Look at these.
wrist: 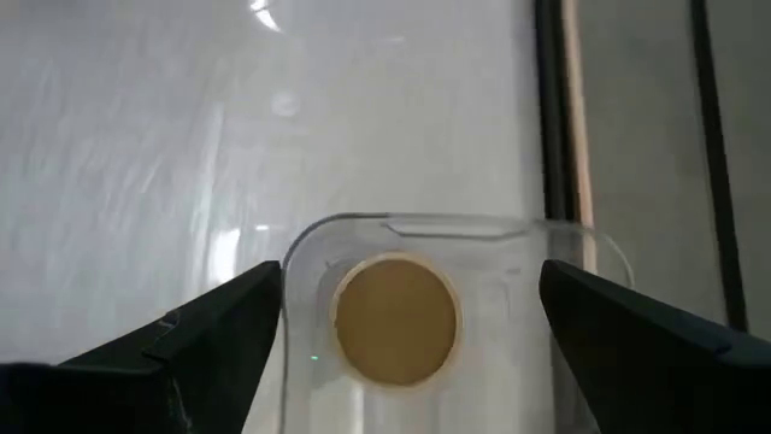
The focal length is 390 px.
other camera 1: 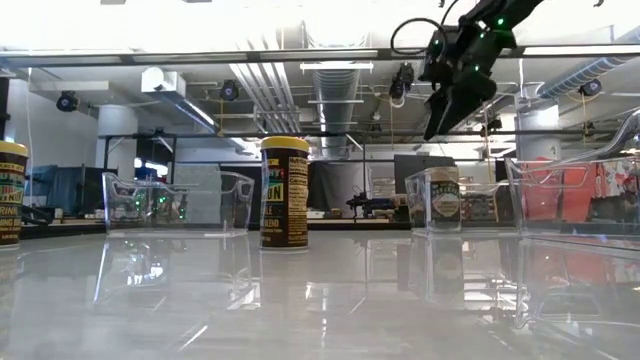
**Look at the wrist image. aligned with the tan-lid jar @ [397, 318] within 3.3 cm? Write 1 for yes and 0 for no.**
0

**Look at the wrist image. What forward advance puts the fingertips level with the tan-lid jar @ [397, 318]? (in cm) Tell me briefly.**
About 4.6 cm along the axis.

